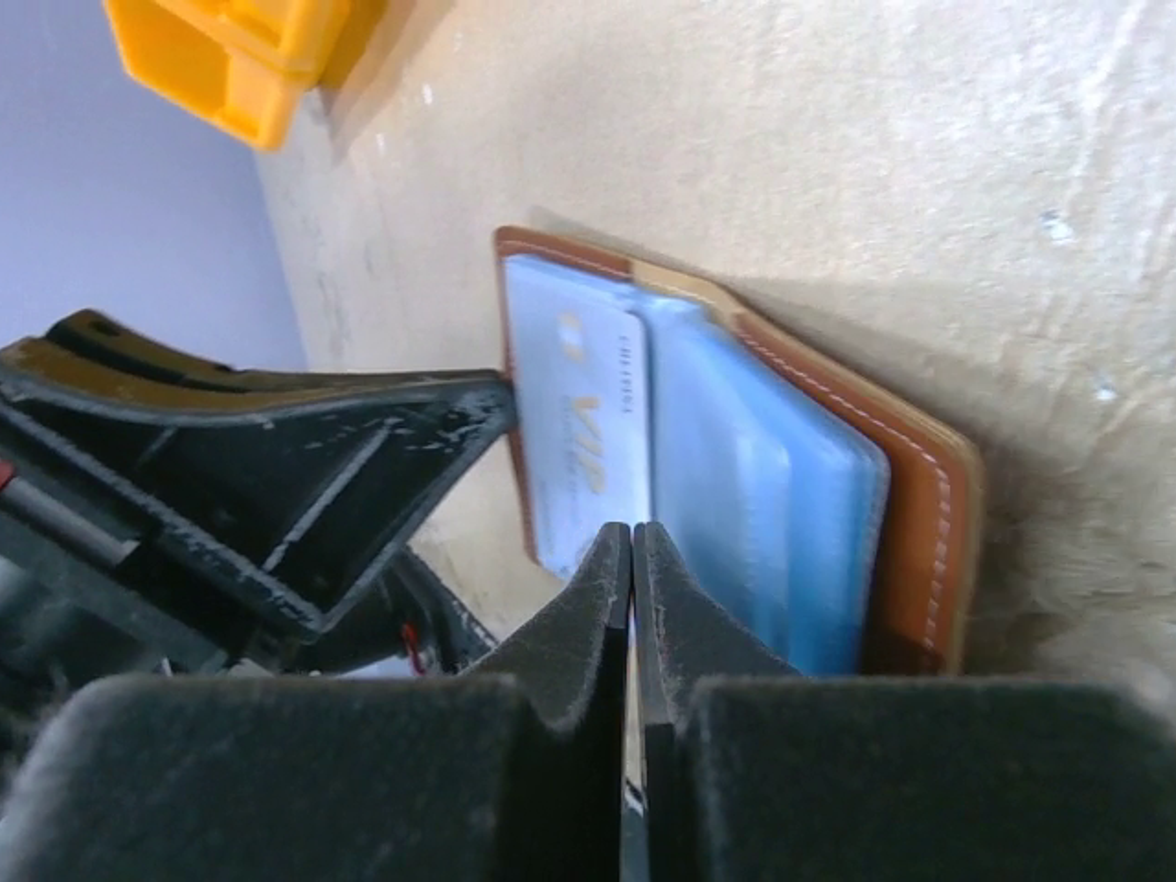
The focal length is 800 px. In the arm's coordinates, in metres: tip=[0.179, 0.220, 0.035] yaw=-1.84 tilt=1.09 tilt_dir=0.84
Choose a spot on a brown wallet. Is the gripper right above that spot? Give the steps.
Brown wallet: pixel (932, 528)
Where the gripper would land: (749, 498)
Offset right in the image ≈ 0.052 m
Offset up in the image ≈ 0.026 m, after correcting for the viewing angle (in raw pixels, the point is below the landing spot)
Image right, in the arm's axes = (cos(yaw), sin(yaw)) = (cos(-1.84), sin(-1.84)) = (-0.266, -0.964)
Image up, in the arm's axes = (-sin(yaw), cos(yaw)) = (0.964, -0.266)
Move = offset right * image right + offset up * image up = 0.052 * (-0.266, -0.964) + 0.026 * (0.964, -0.266) = (0.011, -0.057) m
New position = tip + move = (0.179, 0.220) + (0.011, -0.057) = (0.190, 0.163) m
Distance to move = sqrt(0.011^2 + (-0.057)^2) = 0.058 m
Lined up (within 0.02 m)? 0.058 >= 0.02, so no
